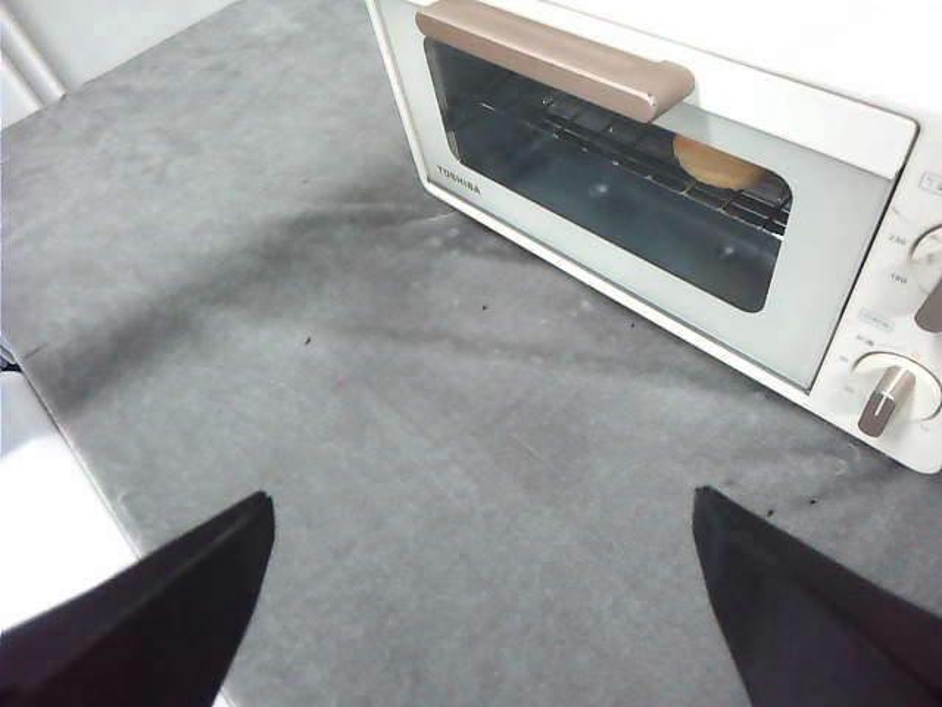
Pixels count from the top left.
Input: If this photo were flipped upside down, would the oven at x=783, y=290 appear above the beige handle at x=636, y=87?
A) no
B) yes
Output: B
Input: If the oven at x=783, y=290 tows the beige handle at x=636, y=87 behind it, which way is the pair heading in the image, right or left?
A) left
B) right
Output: B
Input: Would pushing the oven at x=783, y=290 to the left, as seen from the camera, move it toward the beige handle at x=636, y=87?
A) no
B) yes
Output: B
